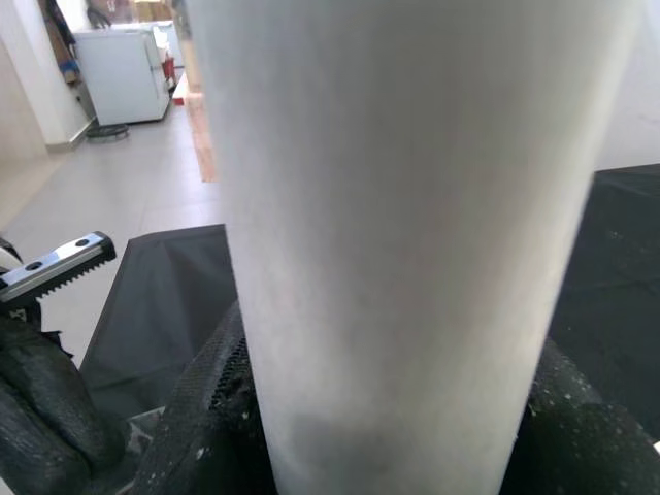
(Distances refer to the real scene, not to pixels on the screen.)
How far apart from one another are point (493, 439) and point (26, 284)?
0.627 feet

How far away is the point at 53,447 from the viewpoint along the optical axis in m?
0.121

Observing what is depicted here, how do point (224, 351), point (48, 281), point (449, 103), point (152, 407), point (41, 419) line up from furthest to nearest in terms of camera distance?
point (152, 407) → point (48, 281) → point (41, 419) → point (224, 351) → point (449, 103)

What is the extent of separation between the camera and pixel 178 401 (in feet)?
0.205

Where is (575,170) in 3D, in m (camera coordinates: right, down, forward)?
(0.029, -0.009, 0.049)

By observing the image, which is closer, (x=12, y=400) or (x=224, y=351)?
(x=224, y=351)

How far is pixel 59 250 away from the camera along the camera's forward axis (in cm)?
19.0

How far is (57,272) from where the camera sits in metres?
0.181

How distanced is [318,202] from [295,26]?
0.060ft

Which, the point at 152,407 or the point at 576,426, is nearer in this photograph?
the point at 576,426

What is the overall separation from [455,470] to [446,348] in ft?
0.058

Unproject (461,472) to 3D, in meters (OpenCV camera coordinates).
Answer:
(0.018, 0.031, 0.058)

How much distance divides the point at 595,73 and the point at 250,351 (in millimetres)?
54

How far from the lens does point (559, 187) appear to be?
4.9cm

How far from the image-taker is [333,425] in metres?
0.056

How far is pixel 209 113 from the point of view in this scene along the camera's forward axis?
0.168ft

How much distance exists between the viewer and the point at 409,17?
0.128 feet

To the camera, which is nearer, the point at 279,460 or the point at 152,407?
the point at 279,460

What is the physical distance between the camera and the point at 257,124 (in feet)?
0.153

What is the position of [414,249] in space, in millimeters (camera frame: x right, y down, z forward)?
(10, 0, 50)

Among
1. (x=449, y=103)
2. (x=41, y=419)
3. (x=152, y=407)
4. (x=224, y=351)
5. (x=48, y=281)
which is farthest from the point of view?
(x=152, y=407)
